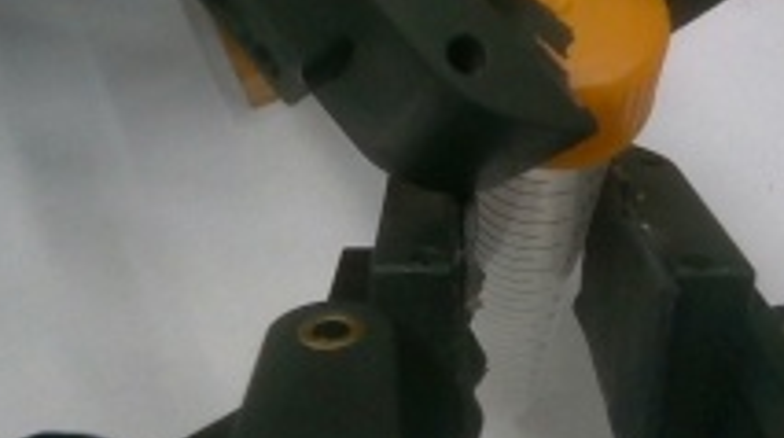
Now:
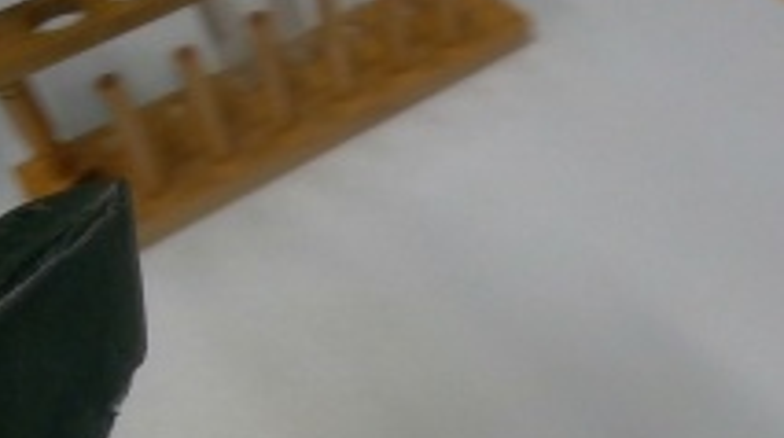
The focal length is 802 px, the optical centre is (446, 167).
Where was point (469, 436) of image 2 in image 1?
hidden
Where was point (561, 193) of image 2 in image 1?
out of view
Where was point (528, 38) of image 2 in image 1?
out of view
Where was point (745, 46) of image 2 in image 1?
out of view
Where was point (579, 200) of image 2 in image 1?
out of view
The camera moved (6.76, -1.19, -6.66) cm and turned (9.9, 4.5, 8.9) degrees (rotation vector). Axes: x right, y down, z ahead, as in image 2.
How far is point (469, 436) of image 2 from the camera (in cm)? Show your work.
Match in image 1: hidden, so can't triangulate
Estimated depth ~ 26.5 cm
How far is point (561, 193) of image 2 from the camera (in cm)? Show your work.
Match in image 1: out of view, so can't triangulate
Estimated depth ~ 33.6 cm
